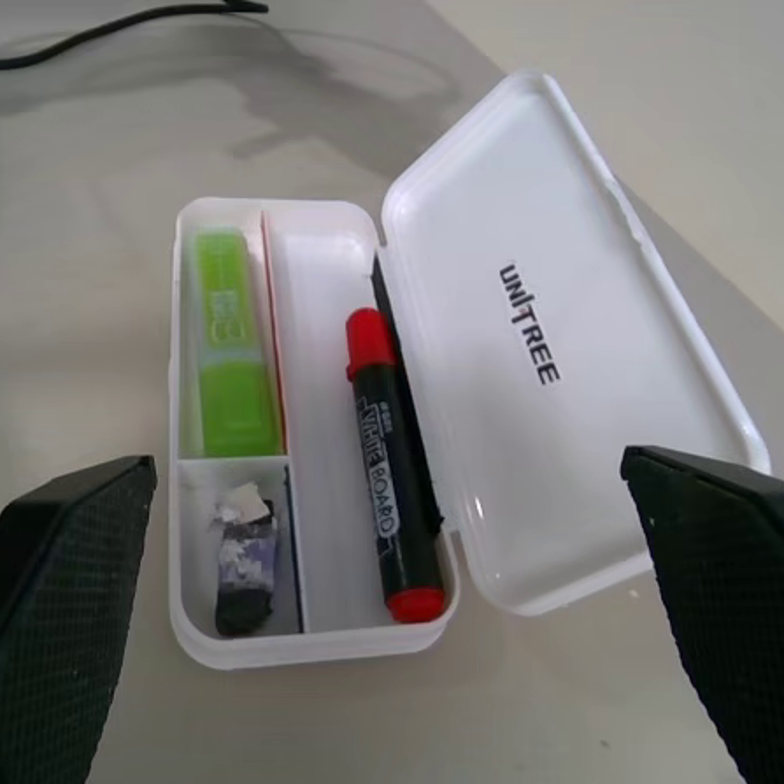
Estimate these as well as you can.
width of the green highlighter?
Answer:
2 centimetres
